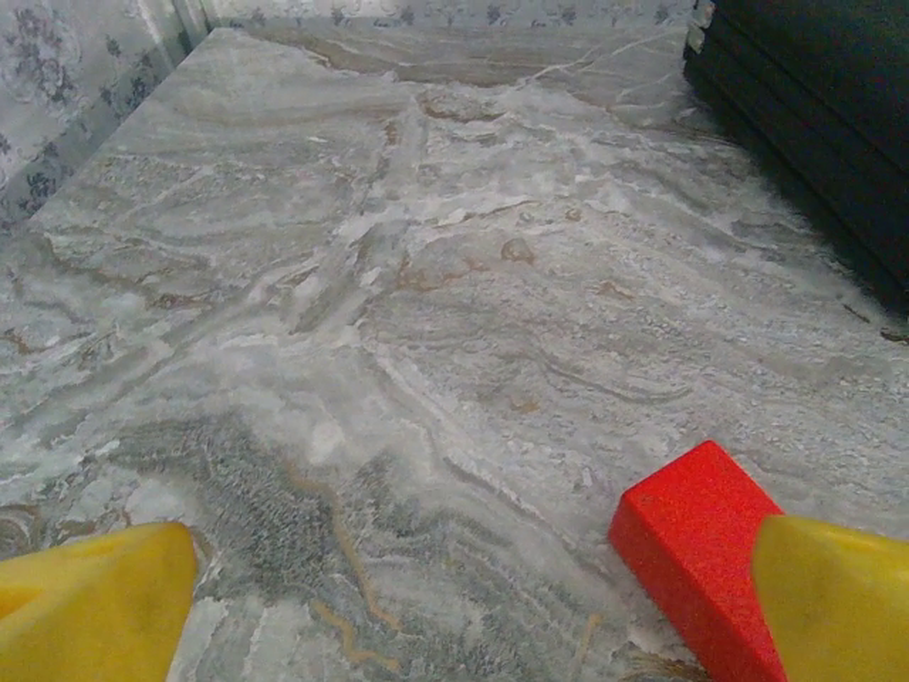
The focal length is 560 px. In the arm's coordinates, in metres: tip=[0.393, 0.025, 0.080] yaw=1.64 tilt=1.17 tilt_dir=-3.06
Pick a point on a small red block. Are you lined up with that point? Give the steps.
Small red block: pixel (683, 532)
Going straight down, the gripper lands at: (479, 645)
Error right in the image: about 0.047 m
Error up in the image: about 0.016 m
Image right, in the arm's axes = (cos(yaw), sin(yaw)) = (cos(1.64), sin(1.64)) = (-0.069, 0.998)
Image up, in the arm's axes = (-sin(yaw), cos(yaw)) = (-0.998, -0.069)
Move = error right * image right + error up * image up = 0.047 * (-0.069, 0.998) + 0.016 * (-0.998, -0.069) = (-0.019, 0.046) m
Target = tip + move = (0.393, 0.025) + (-0.019, 0.046) = (0.374, 0.071) m
Length of the move = sqrt((-0.019)^2 + 0.046^2) = 0.050 m
Lined up (within 0.02 m)? 0.050 >= 0.02, so no
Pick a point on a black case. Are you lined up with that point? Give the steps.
Black case: pixel (810, 74)
Going straight down, the gripper lands at: (479, 645)
Error right in the image: about 0.131 m
Error up in the image: about 0.180 m
Image right, in the arm's axes = (cos(yaw), sin(yaw)) = (cos(1.64), sin(1.64)) = (-0.069, 0.998)
Image up, in the arm's axes = (-sin(yaw), cos(yaw)) = (-0.998, -0.069)
Move = error right * image right + error up * image up = 0.131 * (-0.069, 0.998) + 0.180 * (-0.998, -0.069) = (-0.189, 0.118) m
Target = tip + move = (0.393, 0.025) + (-0.189, 0.118) = (0.204, 0.143) m
Length of the move = sqrt((-0.189)^2 + 0.118^2) = 0.223 m
Lined up (within 0.02 m)? 0.223 >= 0.02, so no
